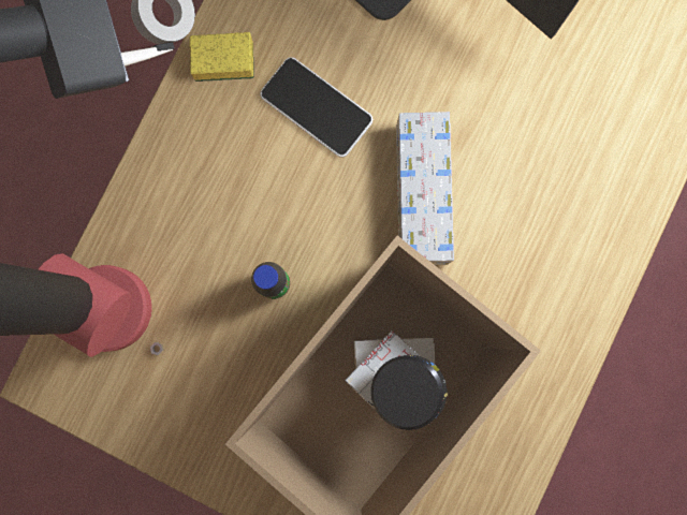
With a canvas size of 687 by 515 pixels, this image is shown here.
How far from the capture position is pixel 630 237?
1034 millimetres

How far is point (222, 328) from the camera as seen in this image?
1.022m

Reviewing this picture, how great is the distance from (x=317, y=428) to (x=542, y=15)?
0.610 meters

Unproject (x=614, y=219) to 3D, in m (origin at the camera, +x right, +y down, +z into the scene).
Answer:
(0.379, -0.053, 1.037)

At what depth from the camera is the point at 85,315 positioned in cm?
83.6

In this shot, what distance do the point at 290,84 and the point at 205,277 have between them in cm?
30.7

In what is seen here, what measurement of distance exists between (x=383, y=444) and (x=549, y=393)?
9.37 inches

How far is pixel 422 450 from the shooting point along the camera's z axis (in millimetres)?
921

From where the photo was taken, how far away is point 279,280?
93.6 cm

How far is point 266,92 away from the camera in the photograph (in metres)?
1.050

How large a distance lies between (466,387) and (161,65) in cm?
126.7

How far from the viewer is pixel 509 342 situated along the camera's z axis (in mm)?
855

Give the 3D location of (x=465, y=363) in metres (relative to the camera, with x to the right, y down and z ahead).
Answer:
(0.168, 0.147, 1.013)

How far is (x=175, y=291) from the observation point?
102.8cm

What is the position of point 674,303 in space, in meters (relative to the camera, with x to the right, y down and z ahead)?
(0.787, 0.109, 1.770)

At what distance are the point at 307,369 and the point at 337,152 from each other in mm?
312

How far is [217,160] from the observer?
3.438ft
